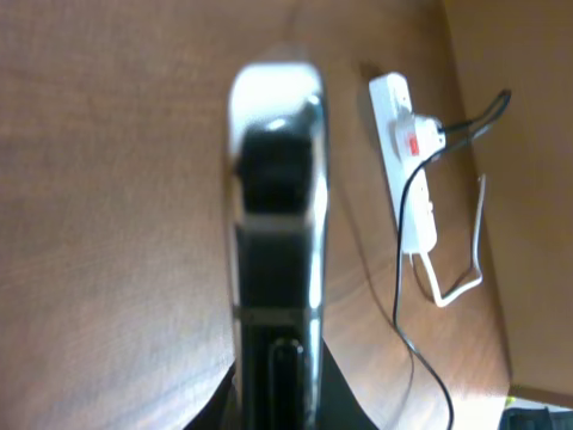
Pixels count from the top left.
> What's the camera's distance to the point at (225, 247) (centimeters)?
25.1 centimeters.
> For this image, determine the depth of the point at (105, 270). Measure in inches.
7.7 inches.
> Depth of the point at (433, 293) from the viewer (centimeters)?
50.1 centimeters.
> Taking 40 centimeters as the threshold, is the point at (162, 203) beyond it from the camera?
No.
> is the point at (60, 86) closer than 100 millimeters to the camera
No.
